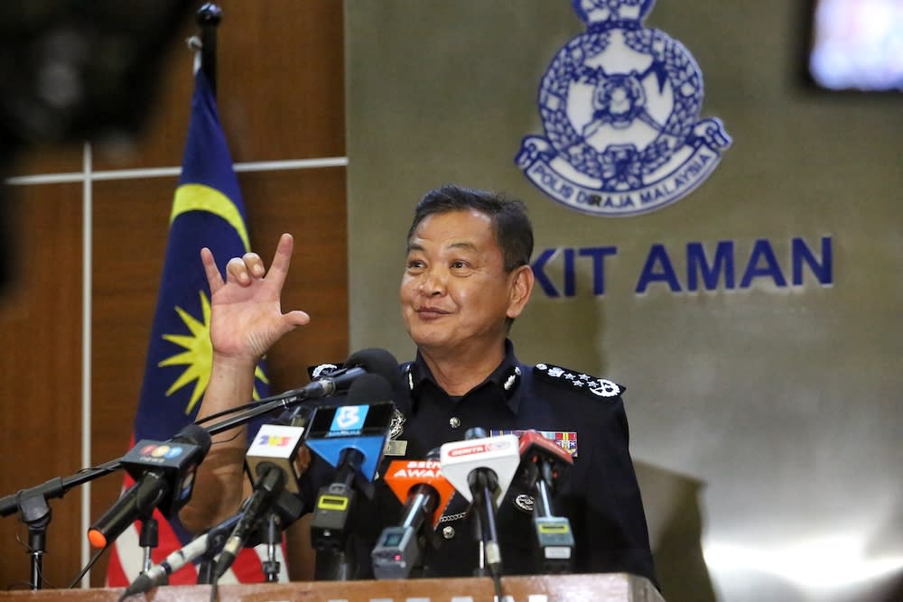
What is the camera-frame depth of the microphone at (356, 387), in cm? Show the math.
Edge pixels: (307, 372), (400, 372)
True size parallel to the image plane ≈ 10.9 cm
Size in pixels = 400 − 307 = 93 px
Focal length ≈ 4740 px
Distance = focal length × true size ÷ size in pixels = 4740 × 10.9 ÷ 93 = 555.5 cm
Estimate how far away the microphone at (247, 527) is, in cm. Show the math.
Edge pixels: (278, 468), (216, 582)
True size parallel to the image plane ≈ 14.7 cm
Size in pixels = √((278 − 216)² + (582 − 468)²) = 130 px
Distance = focal length × true size ÷ size in pixels = 4740 × 14.7 ÷ 130 = 536.0 cm
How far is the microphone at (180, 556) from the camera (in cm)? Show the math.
Edge pixels: (118, 601), (240, 515)
True size parallel to the image plane ≈ 16.9 cm
Size in pixels = √((240 − 118)² + (601 − 515)²) = 149 px
Distance = focal length × true size ÷ size in pixels = 4740 × 16.9 ÷ 149 = 537.6 cm
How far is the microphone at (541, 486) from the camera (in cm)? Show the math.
Edge pixels: (540, 433), (543, 572)
True size parallel to the image plane ≈ 15.8 cm
Size in pixels = √((543 − 540)² + (572 − 433)²) = 139 px
Distance = focal length × true size ÷ size in pixels = 4740 × 15.8 ÷ 139 = 538.8 cm
